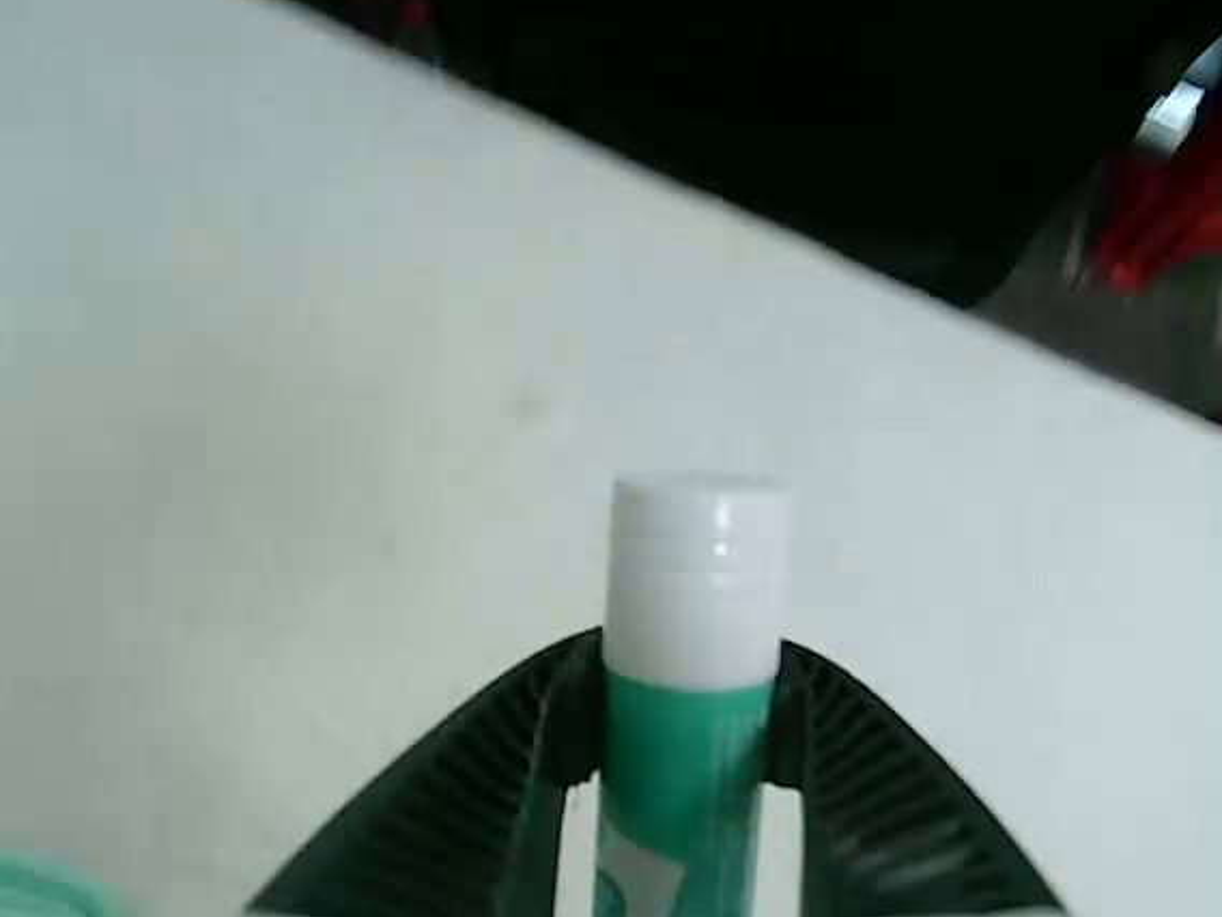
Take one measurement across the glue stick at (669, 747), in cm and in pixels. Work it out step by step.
Real size: about 2.0 cm
Opposite edges: (605, 743), (762, 755)
Size in the image = sqrt((762 - 605)^2 + (755 - 743)^2) = 157 px
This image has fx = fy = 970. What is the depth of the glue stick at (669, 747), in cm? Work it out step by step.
Distance = focal length * real size / size in the image = 970 * 2.0 / 157 = 12.4 cm
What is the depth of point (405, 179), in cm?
33.8
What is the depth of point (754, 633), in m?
0.122
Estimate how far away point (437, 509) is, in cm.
32.2
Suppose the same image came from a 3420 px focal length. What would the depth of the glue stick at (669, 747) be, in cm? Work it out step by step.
Distance = focal length * real size / size in the image = 3420 * 2.0 / 157 = 43.6 cm
